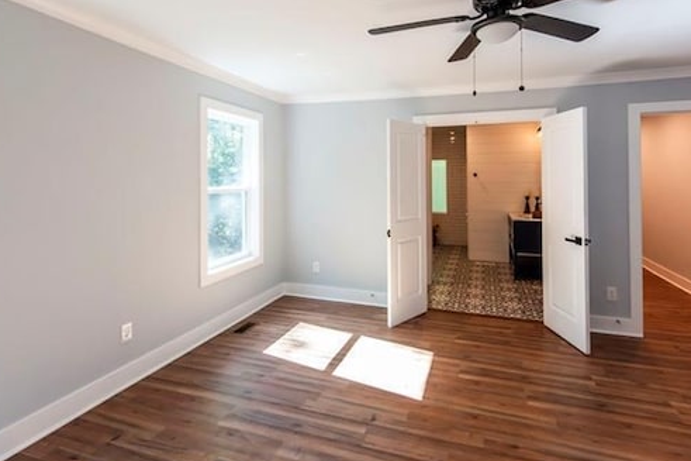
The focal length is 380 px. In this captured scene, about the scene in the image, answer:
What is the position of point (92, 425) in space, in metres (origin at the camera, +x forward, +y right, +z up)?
(2.39, -1.47, -1.12)

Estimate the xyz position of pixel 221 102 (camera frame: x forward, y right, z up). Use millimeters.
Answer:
(3567, -1146, 1206)

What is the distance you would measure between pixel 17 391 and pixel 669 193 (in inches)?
280

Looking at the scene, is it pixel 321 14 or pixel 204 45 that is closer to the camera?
pixel 321 14

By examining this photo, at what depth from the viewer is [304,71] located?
3.46 meters

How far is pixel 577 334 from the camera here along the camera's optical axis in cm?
319

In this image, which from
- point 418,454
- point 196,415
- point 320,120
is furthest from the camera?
point 320,120

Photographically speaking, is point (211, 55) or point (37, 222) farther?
point (211, 55)

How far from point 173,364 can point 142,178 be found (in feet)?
4.77

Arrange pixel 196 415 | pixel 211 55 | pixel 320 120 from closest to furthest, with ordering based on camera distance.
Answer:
pixel 196 415 → pixel 211 55 → pixel 320 120

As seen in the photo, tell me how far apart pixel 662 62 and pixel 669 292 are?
123 inches

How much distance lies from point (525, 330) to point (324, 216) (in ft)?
8.10

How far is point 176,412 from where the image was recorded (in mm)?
2496

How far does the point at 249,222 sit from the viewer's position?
14.1 feet

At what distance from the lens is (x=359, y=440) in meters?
2.18

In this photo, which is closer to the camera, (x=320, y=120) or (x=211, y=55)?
(x=211, y=55)

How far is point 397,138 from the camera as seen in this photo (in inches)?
148

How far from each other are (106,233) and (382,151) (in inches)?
108

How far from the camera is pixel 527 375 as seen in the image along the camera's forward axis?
280cm

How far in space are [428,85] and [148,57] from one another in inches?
100

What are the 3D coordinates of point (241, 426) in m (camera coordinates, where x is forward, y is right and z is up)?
(2.34, -0.60, -1.13)

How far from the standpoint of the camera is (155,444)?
7.23 feet

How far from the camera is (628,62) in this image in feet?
9.99
